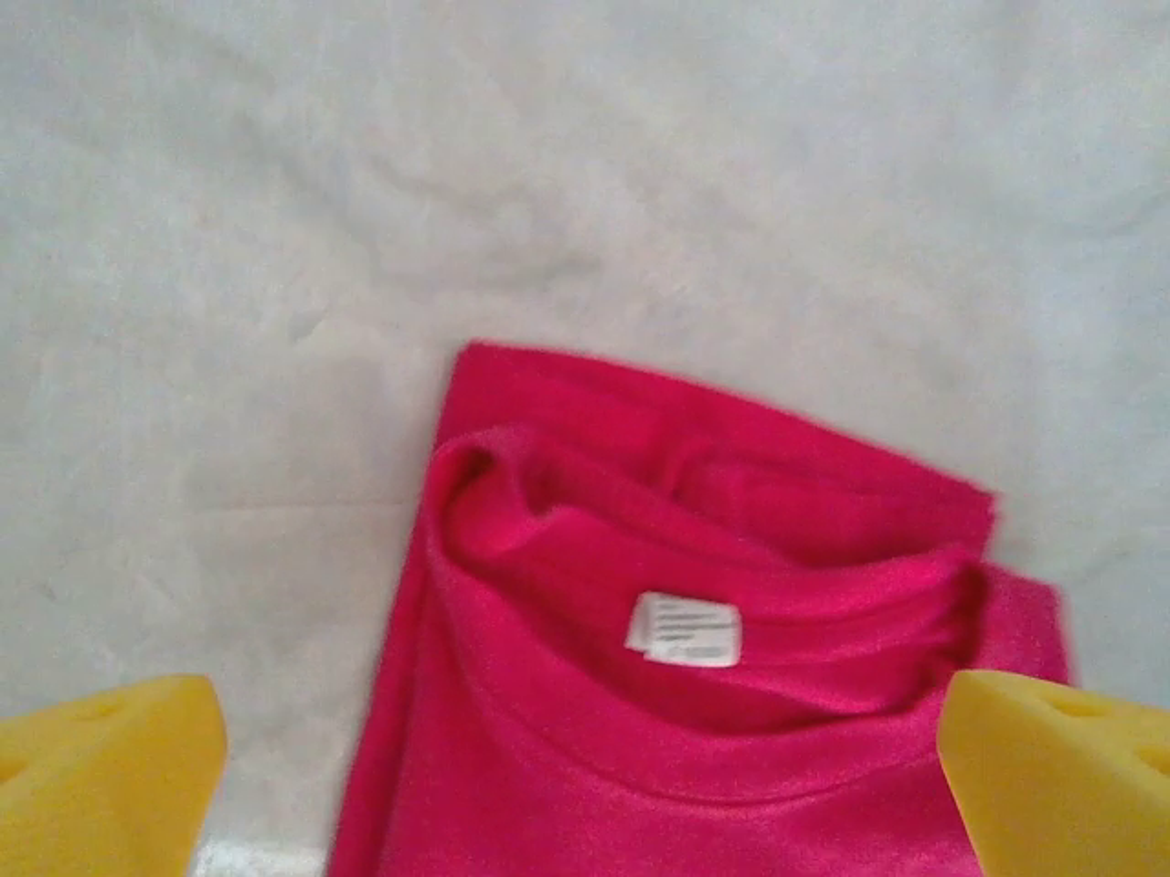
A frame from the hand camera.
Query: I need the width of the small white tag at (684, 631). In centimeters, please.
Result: 1.7 cm
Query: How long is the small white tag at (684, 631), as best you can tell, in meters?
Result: 0.030 m
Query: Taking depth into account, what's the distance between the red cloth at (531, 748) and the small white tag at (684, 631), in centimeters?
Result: 5.2 cm
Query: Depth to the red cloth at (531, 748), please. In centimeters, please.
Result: 19.2 cm
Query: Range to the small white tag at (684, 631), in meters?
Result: 0.195 m
